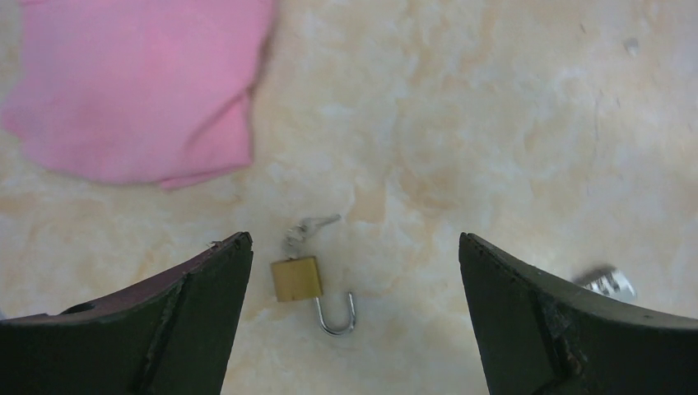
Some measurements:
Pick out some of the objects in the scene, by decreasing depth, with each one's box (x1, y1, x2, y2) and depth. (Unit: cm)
1. silver key: [283, 214, 341, 259]; 28.5 cm
2. pink cloth: [2, 0, 274, 188]; 28.2 cm
3. small metal block: [272, 257, 323, 302]; 27.5 cm

